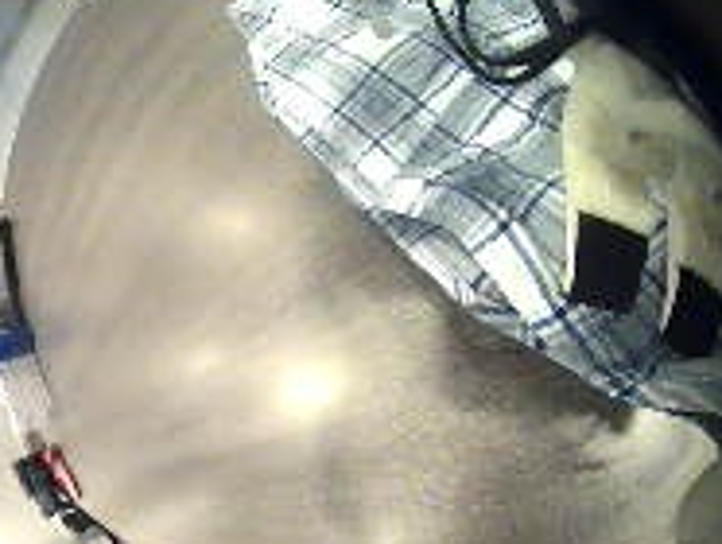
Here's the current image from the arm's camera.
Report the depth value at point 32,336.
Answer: About 410 mm from the camera.
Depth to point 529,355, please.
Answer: 136 mm, roughly.
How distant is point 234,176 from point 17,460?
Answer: Roughly 5197 mm in a straight line.
